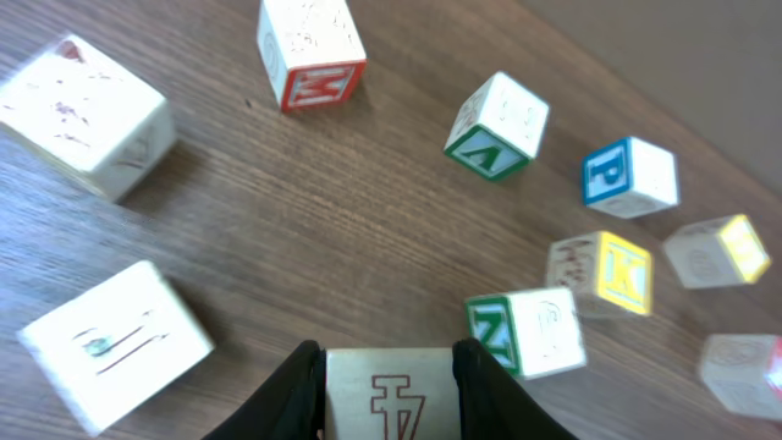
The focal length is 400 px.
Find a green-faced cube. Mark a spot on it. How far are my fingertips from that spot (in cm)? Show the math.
Where the fingertips would meet: at (387, 361), depth ≈ 9.5 cm
Green-faced cube: at (493, 144), depth ≈ 16.7 cm
Forward = object depth - fingertip depth = 16.7 - 9.5 = 7.2 cm
Right of the fingertips ≈ 4.4 cm
Down from the fingertips ≈ -6.6 cm
Distance = √(forward² + right² + down²) = √(7.2² + 4.4² + (-6.6)²) = 10.7 cm
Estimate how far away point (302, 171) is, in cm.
15.6
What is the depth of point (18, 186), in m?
0.12
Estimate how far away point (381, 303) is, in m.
0.15
